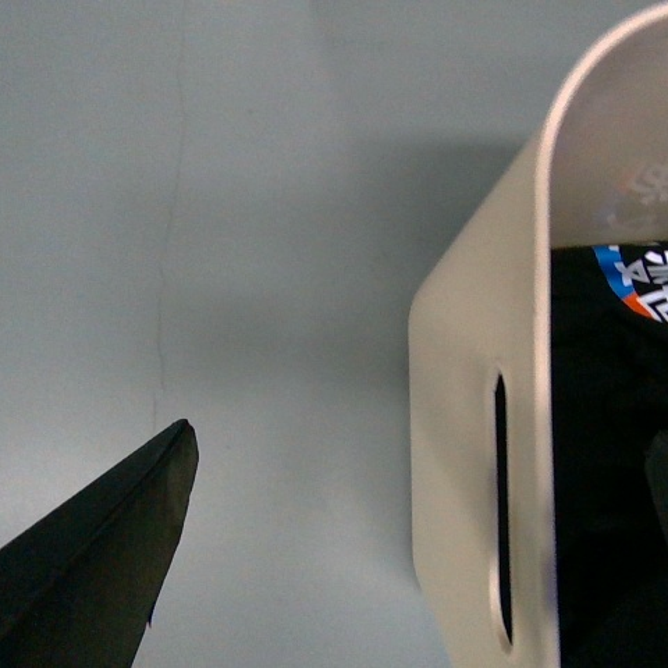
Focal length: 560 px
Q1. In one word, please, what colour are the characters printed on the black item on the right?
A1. White

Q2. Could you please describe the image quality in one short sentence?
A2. The image is grainy and slightly soft, with dim, uneven lighting.

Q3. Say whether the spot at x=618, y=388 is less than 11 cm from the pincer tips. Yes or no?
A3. No

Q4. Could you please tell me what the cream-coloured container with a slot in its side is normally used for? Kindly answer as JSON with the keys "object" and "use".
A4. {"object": "cream-coloured container", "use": "holding or storing items"}

